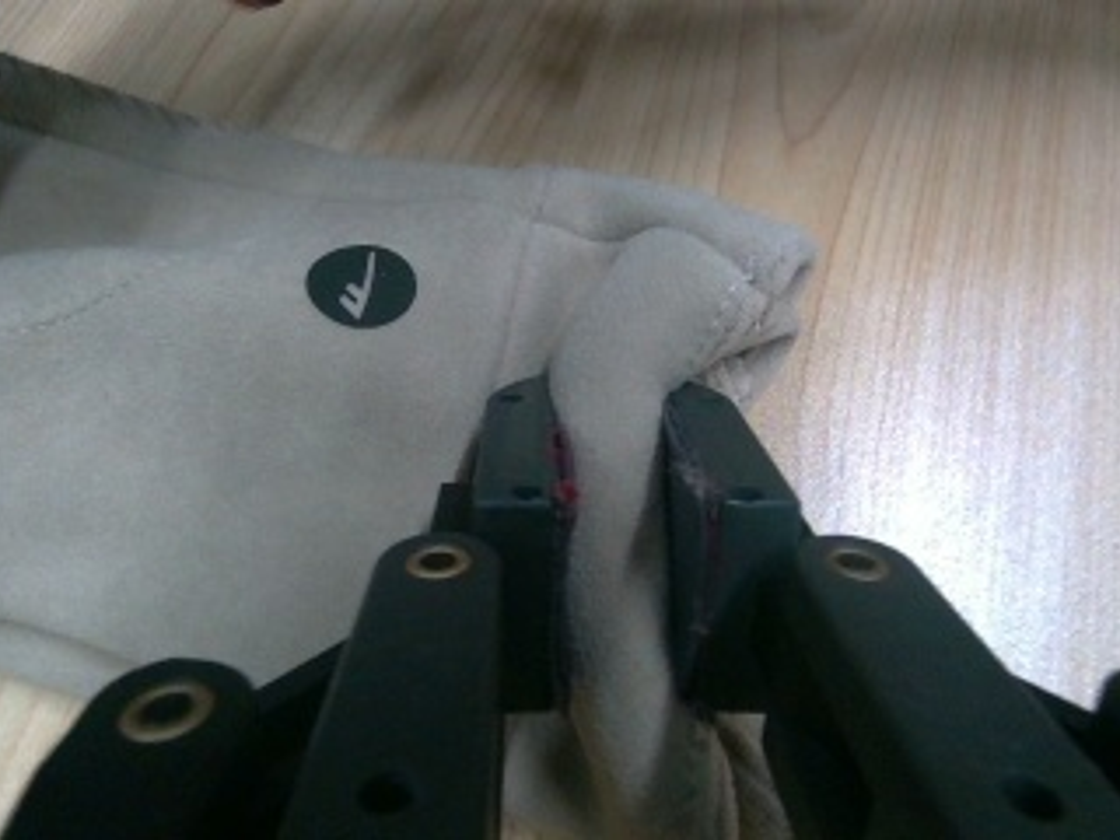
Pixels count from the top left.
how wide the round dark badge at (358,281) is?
1.5cm
